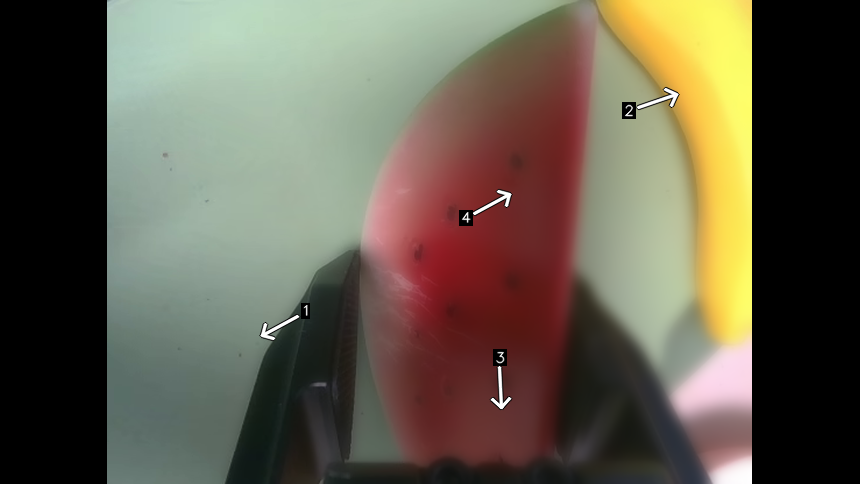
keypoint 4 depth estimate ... 91 mm
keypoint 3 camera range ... 97 mm
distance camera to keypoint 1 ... 127 mm
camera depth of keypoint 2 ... 160 mm
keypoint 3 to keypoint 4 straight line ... 44 mm
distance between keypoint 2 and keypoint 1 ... 156 mm
